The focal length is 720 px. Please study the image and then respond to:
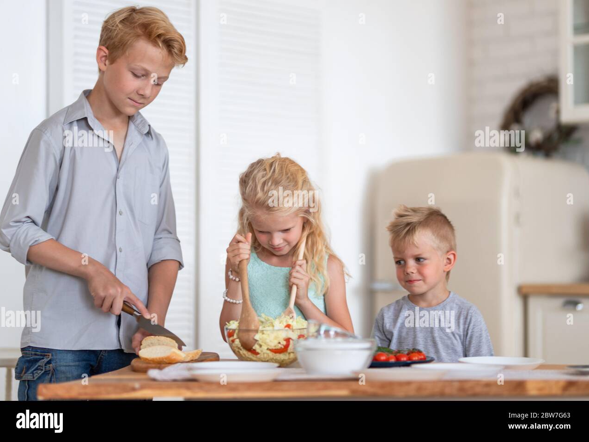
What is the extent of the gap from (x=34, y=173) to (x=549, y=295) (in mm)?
2407

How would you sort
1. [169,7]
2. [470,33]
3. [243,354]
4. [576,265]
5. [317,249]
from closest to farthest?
[243,354] < [317,249] < [169,7] < [576,265] < [470,33]

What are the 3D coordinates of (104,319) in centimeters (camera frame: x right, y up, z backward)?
(-46, -24, -174)

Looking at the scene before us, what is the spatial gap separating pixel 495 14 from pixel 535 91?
0.58 meters

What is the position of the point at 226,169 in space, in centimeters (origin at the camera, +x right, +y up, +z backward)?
(-30, 23, -319)

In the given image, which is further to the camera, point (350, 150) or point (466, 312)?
point (350, 150)

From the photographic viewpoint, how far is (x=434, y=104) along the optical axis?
4130 mm

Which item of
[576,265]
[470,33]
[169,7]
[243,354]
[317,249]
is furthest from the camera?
[470,33]

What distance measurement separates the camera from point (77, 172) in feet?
5.73

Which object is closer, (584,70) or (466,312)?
(466,312)

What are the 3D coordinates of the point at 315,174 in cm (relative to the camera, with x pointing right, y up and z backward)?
(10, 22, -350)

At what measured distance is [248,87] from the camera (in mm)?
3271

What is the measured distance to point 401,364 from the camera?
134cm

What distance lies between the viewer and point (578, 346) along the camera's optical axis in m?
3.16

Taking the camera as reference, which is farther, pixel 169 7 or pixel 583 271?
pixel 583 271

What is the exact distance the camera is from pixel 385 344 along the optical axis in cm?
201

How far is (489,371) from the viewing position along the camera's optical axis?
4.05 feet

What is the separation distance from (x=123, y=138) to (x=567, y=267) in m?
2.56

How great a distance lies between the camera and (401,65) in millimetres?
3944

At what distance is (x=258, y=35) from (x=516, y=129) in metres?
1.57

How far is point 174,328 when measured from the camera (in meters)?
3.00

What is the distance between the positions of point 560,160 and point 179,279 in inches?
81.9

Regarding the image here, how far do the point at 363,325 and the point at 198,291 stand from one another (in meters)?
1.00
